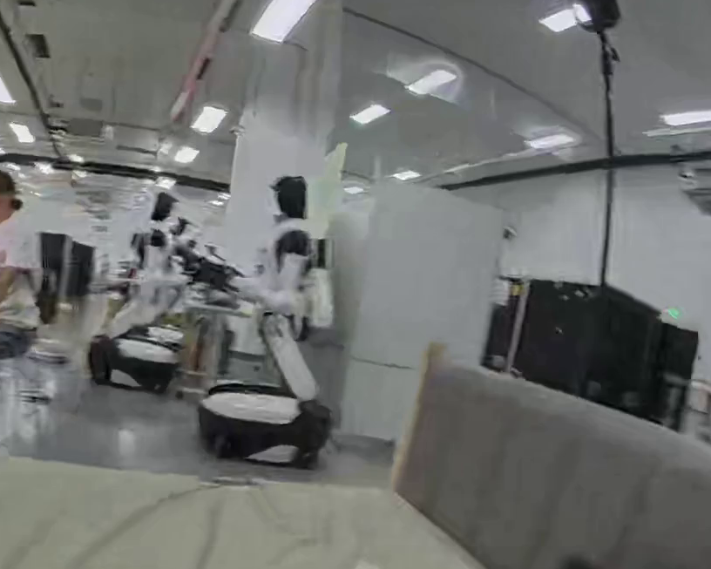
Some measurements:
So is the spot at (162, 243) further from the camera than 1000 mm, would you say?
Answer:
Yes.
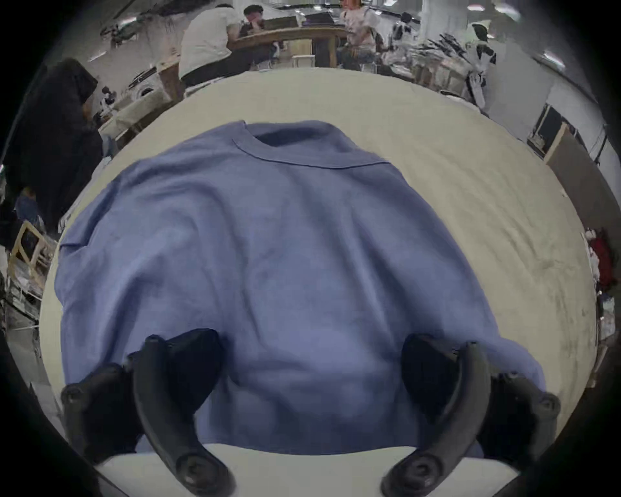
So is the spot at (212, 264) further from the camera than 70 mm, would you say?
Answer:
Yes.
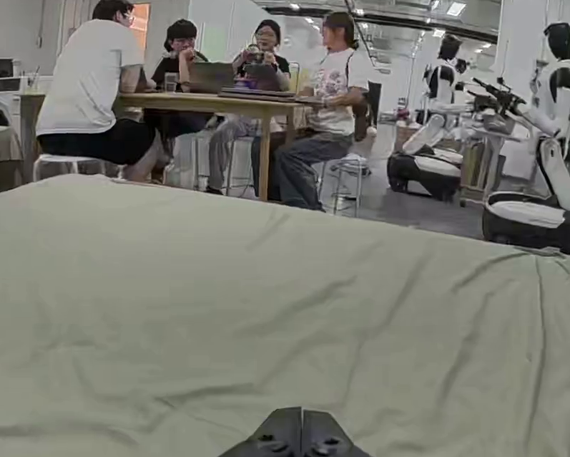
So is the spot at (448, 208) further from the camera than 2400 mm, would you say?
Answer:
Yes.
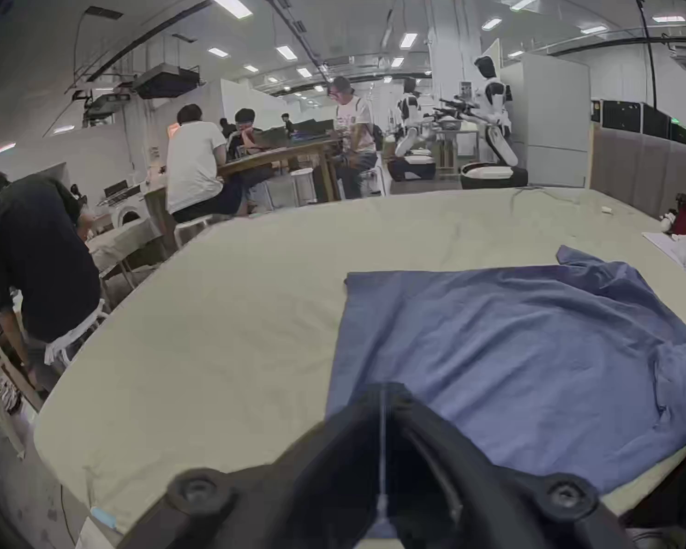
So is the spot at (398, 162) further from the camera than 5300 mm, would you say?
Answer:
No.
